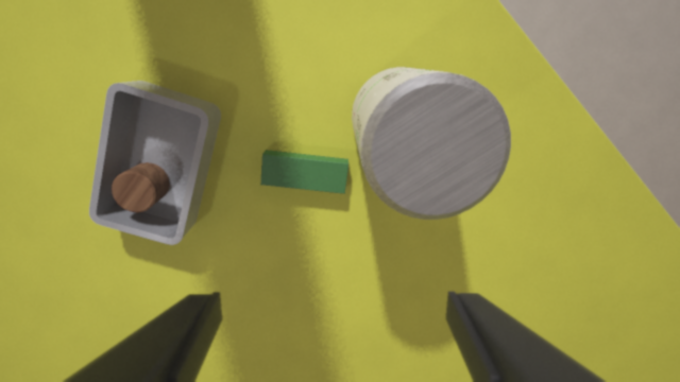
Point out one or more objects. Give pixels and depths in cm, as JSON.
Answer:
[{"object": "can", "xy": [430, 141], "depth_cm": 17.4}, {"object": "tray", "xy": [157, 144], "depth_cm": 29.4}, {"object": "block", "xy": [304, 171], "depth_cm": 28.8}, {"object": "cylinder", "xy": [140, 187], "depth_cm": 27.5}]

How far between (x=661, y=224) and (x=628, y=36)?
34.01 inches

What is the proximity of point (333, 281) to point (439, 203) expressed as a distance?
0.566ft

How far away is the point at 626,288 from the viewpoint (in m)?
0.337

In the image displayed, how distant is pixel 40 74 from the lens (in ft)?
0.923

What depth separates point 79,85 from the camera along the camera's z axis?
28.4 cm

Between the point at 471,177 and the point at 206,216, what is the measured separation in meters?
0.212

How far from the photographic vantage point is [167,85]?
28.4 cm

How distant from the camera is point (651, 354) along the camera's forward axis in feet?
1.175

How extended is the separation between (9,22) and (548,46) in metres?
1.023

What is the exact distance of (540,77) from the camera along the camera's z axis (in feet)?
0.934

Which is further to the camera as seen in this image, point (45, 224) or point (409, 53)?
point (45, 224)

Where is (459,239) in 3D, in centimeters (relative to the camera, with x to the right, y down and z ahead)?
(9.4, 3.8, 32.2)

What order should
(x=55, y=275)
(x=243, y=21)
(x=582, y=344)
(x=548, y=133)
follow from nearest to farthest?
(x=243, y=21)
(x=548, y=133)
(x=55, y=275)
(x=582, y=344)

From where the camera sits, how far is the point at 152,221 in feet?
0.989

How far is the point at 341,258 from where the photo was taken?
0.327 metres

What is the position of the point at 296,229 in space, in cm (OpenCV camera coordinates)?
(-3.4, 3.0, 31.9)

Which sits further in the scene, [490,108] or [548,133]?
[548,133]
